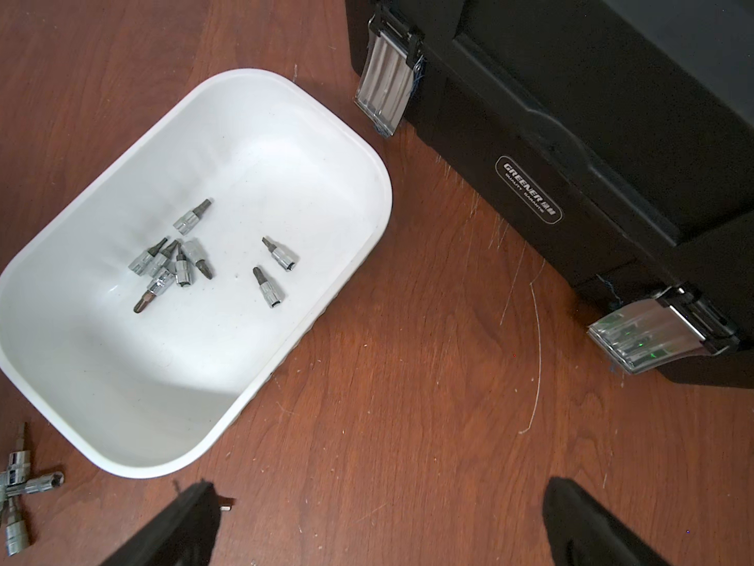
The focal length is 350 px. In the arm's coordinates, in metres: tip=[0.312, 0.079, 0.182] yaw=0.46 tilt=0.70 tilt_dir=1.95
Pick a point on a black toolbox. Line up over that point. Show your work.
Black toolbox: pixel (656, 161)
Going straight down, the gripper lands at: (369, 434)
Gap right in the image ≈ 0.134 m
Gap up in the image ≈ 0.132 m
Image right, in the arm's axes = (cos(yaw), sin(yaw)) = (cos(0.46), sin(0.46)) = (0.896, 0.444)
Image up, in the arm's axes = (-sin(yaw), cos(yaw)) = (-0.444, 0.896)
Move = gap right × image right + gap up × image up = 0.134 × (0.896, 0.444) + 0.132 × (-0.444, 0.896) = (0.061, 0.178) m
Target = tip + move = (0.312, 0.079) + (0.061, 0.178) = (0.373, 0.257) m
Length of the move = √(0.061² + 0.178²) = 0.188 m
Lined up before the move (within 0.02 m)? 0.188 ≥ 0.02, so no
